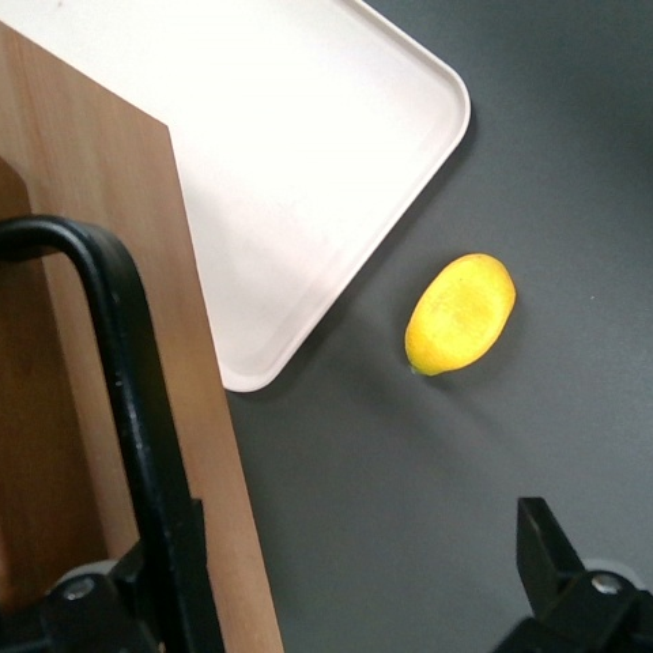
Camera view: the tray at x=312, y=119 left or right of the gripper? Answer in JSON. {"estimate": "left"}
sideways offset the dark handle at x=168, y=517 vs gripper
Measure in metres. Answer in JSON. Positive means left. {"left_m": 0.04}
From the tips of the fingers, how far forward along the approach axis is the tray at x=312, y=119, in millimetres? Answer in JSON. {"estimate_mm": 238}
